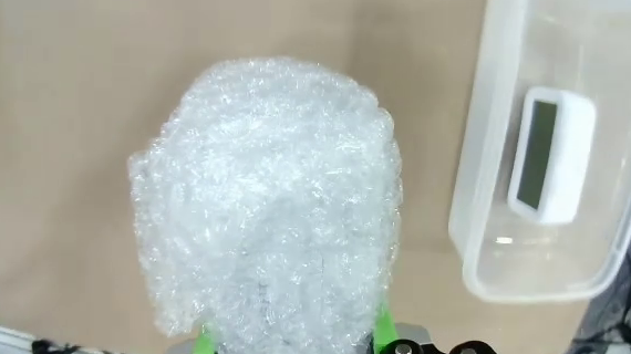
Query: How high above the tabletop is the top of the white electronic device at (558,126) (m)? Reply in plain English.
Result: It reaches 0.074 m.
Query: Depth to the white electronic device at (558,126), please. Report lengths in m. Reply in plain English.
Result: Roughly 0.317 m from the viewpoint.
